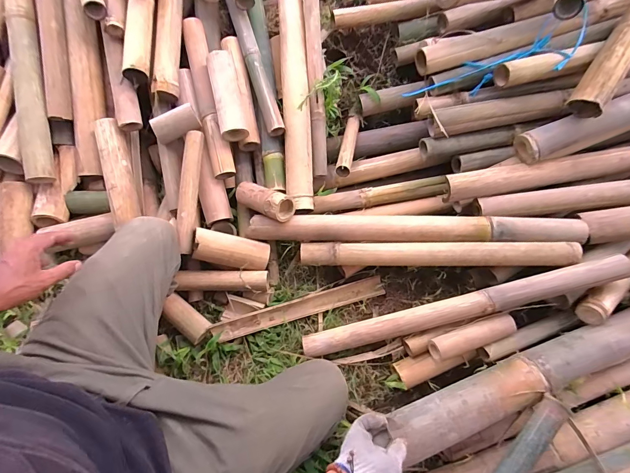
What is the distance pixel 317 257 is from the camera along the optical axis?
2.715ft

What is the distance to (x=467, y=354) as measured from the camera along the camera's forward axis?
30.48 inches

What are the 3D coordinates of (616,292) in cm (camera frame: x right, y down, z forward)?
(66.8, 12.3, 76.8)

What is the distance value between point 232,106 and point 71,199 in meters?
0.471

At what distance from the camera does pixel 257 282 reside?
80.1 centimetres

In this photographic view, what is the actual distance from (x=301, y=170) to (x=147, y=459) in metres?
0.635

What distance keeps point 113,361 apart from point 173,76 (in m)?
0.657

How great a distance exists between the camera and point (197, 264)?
83.3 cm

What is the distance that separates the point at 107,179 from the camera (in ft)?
2.642

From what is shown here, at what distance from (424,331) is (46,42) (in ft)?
3.656

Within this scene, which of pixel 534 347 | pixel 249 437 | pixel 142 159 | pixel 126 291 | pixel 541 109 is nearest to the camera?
pixel 249 437

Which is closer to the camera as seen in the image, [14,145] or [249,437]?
[249,437]

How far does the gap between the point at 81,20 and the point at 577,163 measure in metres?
1.268

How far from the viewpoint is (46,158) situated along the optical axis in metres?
0.810

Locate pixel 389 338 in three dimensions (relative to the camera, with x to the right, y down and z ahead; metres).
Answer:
(0.173, 0.236, 0.800)

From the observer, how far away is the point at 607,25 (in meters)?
0.839

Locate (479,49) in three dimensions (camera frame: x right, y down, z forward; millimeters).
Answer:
(397, -453, 838)

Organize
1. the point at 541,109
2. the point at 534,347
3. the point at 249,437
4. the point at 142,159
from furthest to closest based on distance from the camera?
1. the point at 142,159
2. the point at 541,109
3. the point at 534,347
4. the point at 249,437

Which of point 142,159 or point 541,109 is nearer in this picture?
point 541,109

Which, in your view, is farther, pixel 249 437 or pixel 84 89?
pixel 84 89

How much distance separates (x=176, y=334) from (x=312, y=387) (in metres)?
0.361

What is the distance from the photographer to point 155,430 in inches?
19.53

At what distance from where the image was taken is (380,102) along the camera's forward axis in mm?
965
